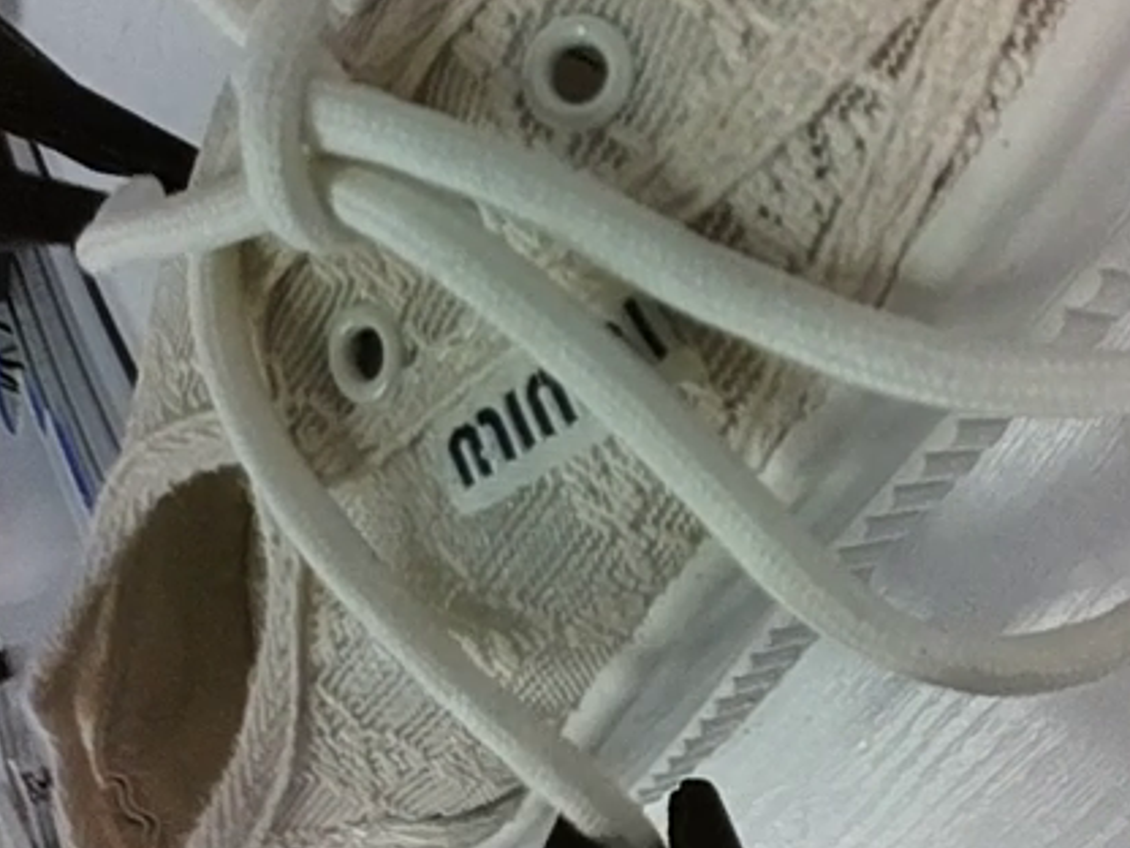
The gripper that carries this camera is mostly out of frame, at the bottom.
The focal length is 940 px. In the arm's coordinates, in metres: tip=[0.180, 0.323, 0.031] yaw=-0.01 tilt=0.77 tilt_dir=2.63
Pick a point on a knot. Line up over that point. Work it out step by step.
Knot: at (270, 88)
Spot straight below the gripper: (832, 692)
Error right in the image ≈ -0.006 m
Error up in the image ≈ 0.073 m
Image right, in the arm's axes = (cos(yaw), sin(yaw)) = (cos(-0.01), sin(-0.01)) = (1.000, -0.010)
Image up, in the arm's axes = (-sin(yaw), cos(yaw)) = (0.010, 1.000)
Move = error right × image right + error up × image up = -0.006 × (1.000, -0.010) + 0.073 × (0.010, 1.000) = (-0.005, 0.073) m
Goal = tip + move = (0.180, 0.323) + (-0.005, 0.073) = (0.175, 0.396) m
Distance to move = √((-0.005)² + 0.073²) = 0.073 m
Lined up before moving (within 0.02 m)? 0.073 ≥ 0.02, so no
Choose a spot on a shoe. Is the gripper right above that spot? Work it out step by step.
Shoe: at (626, 210)
Spot straight below the gripper: (832, 692)
Error right in the image ≈ 0.013 m (as if seen from straight overhead; perspective puts the point's pixel left of the landing spot)
Error up in the image ≈ 0.063 m
Image right, in the arm's axes = (cos(yaw), sin(yaw)) = (cos(-0.01), sin(-0.01)) = (1.000, -0.010)
Image up, in the arm's axes = (-sin(yaw), cos(yaw)) = (0.010, 1.000)
Move = error right × image right + error up × image up = 0.013 × (1.000, -0.010) + 0.063 × (0.010, 1.000) = (0.014, 0.063) m
Goal = tip + move = (0.180, 0.323) + (0.014, 0.063) = (0.194, 0.386) m
Distance to move = √(0.014² + 0.063²) = 0.065 m
Lined up (within 0.02 m)? 0.065 ≥ 0.02, so no
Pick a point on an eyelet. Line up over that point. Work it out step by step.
Eyelet: at (577, 69)
Spot straight below the gripper: (832, 692)
Error right in the image ≈ 0.006 m (as if seen from straight overhead; perspective puts the point's pixel left of the landing spot)
Error up in the image ≈ 0.074 m
Image right, in the arm's axes = (cos(yaw), sin(yaw)) = (cos(-0.01), sin(-0.01)) = (1.000, -0.010)
Image up, in the arm's axes = (-sin(yaw), cos(yaw)) = (0.010, 1.000)
Move = error right × image right + error up × image up = 0.006 × (1.000, -0.010) + 0.074 × (0.010, 1.000) = (0.007, 0.074) m
Goal = tip + move = (0.180, 0.323) + (0.007, 0.074) = (0.187, 0.397) m
Distance to move = √(0.007² + 0.074²) = 0.074 m
Lined up before moving (within 0.02 m)? 0.074 ≥ 0.02, so no
